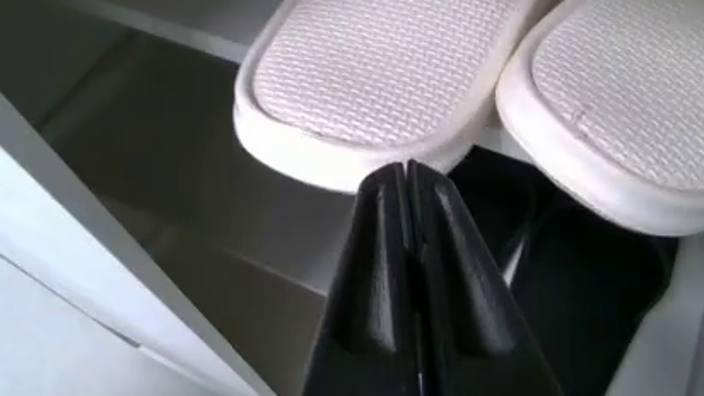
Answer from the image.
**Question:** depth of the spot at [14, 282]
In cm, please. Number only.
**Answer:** 89.8

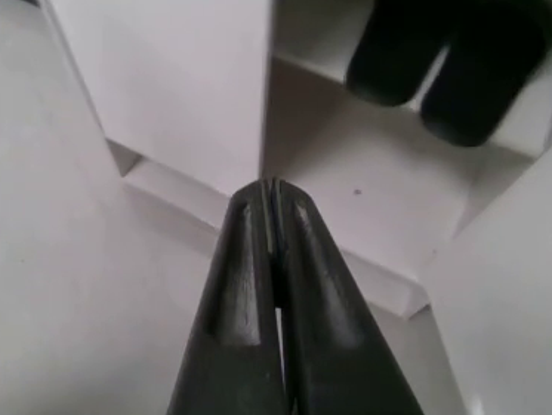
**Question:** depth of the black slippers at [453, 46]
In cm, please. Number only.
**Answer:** 55.2

